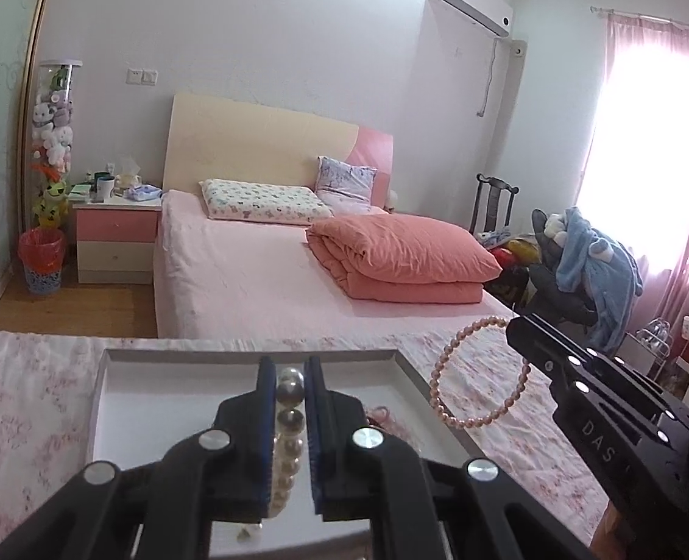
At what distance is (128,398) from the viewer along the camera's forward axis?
0.946ft

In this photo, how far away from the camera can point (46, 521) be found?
39 millimetres

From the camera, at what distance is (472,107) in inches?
109.41

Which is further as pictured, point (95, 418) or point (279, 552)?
point (95, 418)

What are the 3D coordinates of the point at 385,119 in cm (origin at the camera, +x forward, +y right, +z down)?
(245.9, 31.3, -112.2)

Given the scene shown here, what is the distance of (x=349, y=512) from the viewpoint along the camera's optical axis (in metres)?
0.065

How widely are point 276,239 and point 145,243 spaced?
0.710 meters

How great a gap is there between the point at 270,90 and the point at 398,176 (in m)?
1.154

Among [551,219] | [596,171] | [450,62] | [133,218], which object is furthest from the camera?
[450,62]

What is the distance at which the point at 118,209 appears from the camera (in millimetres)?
1578

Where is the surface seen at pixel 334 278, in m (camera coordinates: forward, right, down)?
(1.454, -0.040, -0.005)

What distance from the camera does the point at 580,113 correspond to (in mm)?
2249

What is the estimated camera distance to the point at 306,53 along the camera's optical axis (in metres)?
2.009

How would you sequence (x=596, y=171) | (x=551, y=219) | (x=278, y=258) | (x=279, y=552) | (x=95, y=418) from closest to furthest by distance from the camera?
1. (x=279, y=552)
2. (x=95, y=418)
3. (x=278, y=258)
4. (x=551, y=219)
5. (x=596, y=171)

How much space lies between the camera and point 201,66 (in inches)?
69.40

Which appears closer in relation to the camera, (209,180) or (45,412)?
(45,412)

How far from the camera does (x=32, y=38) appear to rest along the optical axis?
3.705ft

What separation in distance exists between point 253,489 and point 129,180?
82.43 inches

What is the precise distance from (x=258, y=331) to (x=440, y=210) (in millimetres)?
2432

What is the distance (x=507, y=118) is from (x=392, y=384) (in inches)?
125.80

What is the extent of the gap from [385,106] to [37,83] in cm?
221.0

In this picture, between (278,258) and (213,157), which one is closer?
(278,258)

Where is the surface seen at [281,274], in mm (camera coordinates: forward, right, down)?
(1362, -232, -20)
